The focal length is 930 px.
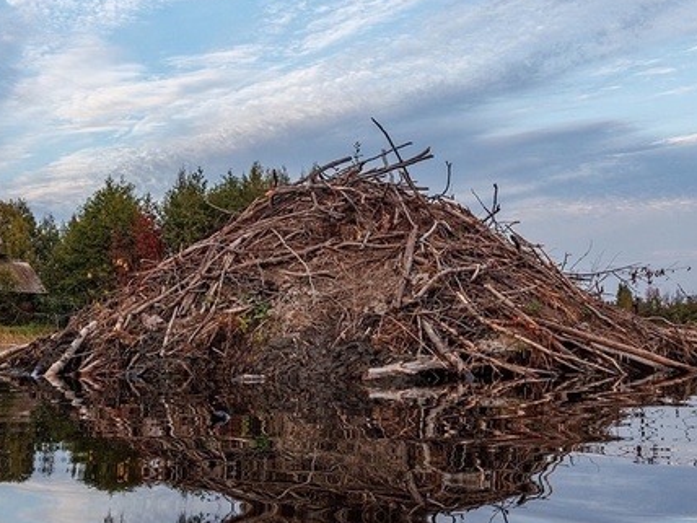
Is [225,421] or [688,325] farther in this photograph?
[688,325]

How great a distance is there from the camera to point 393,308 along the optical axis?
33.2 feet

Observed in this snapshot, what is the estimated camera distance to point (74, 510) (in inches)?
129

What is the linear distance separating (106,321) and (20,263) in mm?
53593

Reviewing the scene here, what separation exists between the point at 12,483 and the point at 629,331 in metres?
8.68

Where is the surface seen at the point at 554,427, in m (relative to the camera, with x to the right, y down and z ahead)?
(1.23, 0.99, 5.52)

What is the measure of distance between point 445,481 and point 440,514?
0.62 meters

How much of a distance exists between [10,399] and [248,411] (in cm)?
297

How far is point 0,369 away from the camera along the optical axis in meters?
13.7

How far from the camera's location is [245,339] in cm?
1133

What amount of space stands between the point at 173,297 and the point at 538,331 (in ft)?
15.7

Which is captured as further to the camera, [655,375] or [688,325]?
[688,325]

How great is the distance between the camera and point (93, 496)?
11.7ft

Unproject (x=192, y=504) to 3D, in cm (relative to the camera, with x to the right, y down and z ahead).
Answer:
(-55, 86, 330)

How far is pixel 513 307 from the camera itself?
1034 cm

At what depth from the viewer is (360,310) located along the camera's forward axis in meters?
10.5

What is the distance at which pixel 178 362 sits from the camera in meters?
11.2

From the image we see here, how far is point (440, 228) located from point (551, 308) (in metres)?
1.96

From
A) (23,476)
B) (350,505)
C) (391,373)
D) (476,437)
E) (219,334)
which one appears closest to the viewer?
(350,505)

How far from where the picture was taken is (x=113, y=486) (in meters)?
3.76

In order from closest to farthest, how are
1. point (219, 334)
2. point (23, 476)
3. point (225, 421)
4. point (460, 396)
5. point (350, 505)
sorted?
point (350, 505) < point (23, 476) < point (225, 421) < point (460, 396) < point (219, 334)

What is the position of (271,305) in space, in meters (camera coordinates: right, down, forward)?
(-0.93, 0.54, 11.31)

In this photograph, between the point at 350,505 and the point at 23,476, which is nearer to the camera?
the point at 350,505
